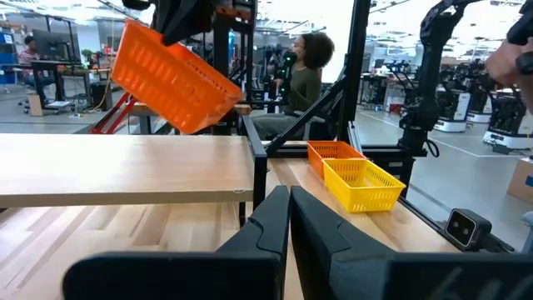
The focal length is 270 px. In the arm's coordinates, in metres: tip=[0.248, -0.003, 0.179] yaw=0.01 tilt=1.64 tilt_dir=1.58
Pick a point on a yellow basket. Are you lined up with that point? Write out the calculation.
Yellow basket: at (365, 190)
Going straight down, the gripper lands: below the image
Error right in the image ≈ 0.169 m
Error up in the image ≈ 0.348 m
Image right, in the arm's axes = (cos(yaw), sin(yaw)) = (cos(0.01), sin(0.01)) = (1.000, 0.010)
Image up, in the arm's axes = (-sin(yaw), cos(yaw)) = (-0.010, 1.000)
Move = error right * image right + error up * image up = 0.169 * (1.000, 0.010) + 0.348 * (-0.010, 1.000) = (0.166, 0.350) m
New position = tip + move = (0.248, -0.003) + (0.166, 0.350) = (0.414, 0.347) m
Distance to move = sqrt(0.166^2 + 0.350^2) = 0.387 m
Lined up (within 0.02 m)? 0.387 >= 0.02, so no
